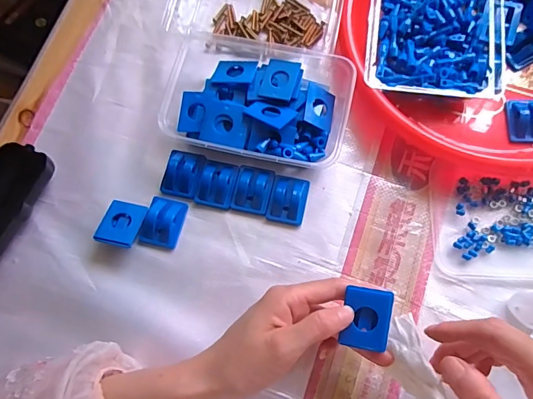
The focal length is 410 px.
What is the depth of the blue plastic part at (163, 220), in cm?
37.4
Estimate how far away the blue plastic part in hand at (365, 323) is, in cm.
29.9
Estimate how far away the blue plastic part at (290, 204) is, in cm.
37.8
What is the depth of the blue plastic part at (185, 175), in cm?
38.2
